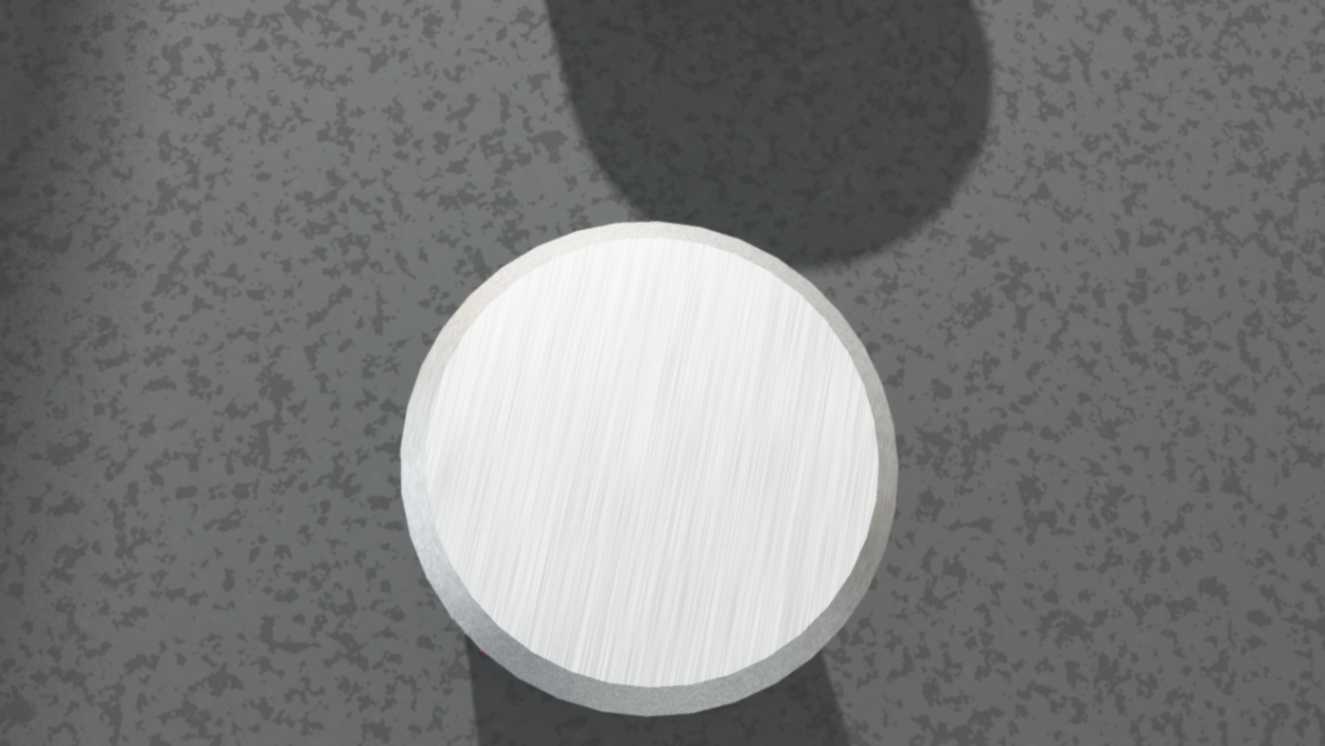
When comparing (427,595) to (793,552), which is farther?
(427,595)

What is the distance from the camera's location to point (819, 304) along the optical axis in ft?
0.63

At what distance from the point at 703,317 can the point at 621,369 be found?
15 millimetres

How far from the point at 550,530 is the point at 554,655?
0.02m

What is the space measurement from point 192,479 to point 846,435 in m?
0.17

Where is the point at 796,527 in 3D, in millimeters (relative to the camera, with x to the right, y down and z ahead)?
(19, 22, 183)

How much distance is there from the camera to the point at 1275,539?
11.93 inches

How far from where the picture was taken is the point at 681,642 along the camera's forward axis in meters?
0.18

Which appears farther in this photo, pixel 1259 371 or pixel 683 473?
pixel 1259 371

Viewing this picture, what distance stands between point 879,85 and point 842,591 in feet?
0.58

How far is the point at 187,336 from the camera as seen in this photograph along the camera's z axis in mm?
292

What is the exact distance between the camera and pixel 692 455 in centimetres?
18.4

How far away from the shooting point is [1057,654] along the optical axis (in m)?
0.29

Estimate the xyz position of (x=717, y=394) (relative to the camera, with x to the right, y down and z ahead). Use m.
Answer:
(0.008, 0.003, 0.186)

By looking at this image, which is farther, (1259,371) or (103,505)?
(1259,371)

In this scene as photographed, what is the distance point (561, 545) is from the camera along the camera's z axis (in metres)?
0.18

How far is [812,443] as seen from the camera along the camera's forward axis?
0.609 feet
